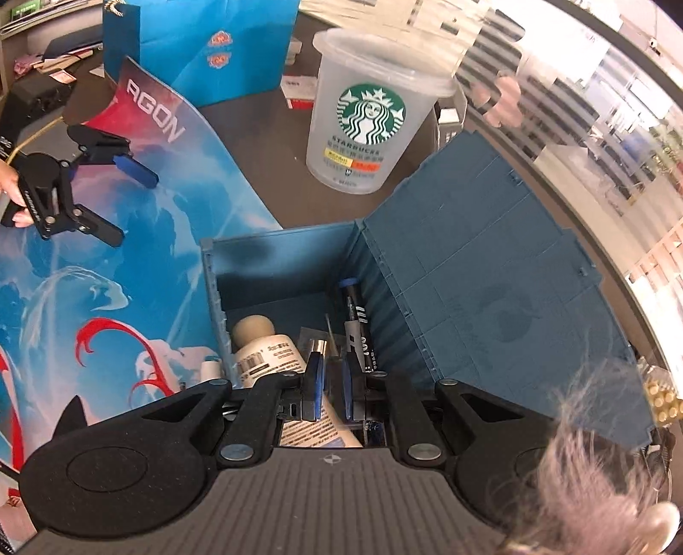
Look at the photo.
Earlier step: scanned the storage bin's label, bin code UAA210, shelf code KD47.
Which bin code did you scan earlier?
UAA210

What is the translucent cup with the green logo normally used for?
It is normally used for holding drinks.

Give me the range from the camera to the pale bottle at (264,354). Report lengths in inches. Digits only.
7

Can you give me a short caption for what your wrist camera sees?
Gripper over an open blue storage box

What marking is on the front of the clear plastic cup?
A round green Starbucks mermaid logo

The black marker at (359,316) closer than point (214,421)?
no

